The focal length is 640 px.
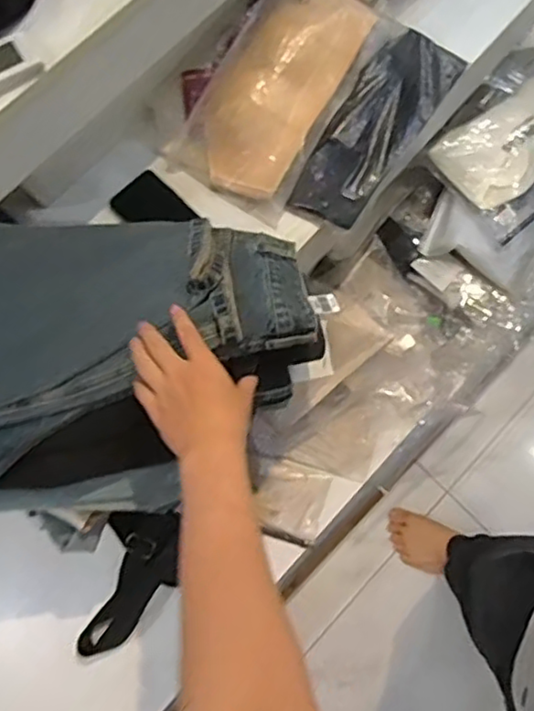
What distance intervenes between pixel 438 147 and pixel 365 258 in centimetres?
22.1

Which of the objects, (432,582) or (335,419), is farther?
(432,582)

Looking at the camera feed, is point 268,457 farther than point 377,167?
Yes

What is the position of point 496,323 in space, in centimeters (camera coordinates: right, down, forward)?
(37.3, -5.3, 100.7)

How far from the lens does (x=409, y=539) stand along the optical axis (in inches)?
52.18

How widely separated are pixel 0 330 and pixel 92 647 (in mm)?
570

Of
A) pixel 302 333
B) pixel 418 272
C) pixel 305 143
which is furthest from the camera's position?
pixel 418 272

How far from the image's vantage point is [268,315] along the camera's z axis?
2.277 ft

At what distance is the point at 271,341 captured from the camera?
696mm

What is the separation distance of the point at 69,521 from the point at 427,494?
2.486ft

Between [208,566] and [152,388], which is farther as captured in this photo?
[152,388]

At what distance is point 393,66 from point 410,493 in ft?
2.791

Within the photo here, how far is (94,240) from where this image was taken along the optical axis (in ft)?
2.494

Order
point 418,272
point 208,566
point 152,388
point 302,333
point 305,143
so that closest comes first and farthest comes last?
point 208,566 → point 152,388 → point 302,333 → point 305,143 → point 418,272

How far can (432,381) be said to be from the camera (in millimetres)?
1045

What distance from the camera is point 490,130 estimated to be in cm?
98.7

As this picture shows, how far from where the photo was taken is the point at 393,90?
2.827 feet

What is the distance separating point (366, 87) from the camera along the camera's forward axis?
860 mm

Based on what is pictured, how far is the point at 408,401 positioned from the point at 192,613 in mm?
691

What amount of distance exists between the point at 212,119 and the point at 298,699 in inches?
28.93

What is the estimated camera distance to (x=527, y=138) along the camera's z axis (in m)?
0.989

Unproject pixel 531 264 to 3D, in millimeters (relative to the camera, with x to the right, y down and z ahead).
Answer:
(447, -153, 1027)

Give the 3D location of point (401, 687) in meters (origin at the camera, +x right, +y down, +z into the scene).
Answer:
(0.278, 0.653, 1.352)
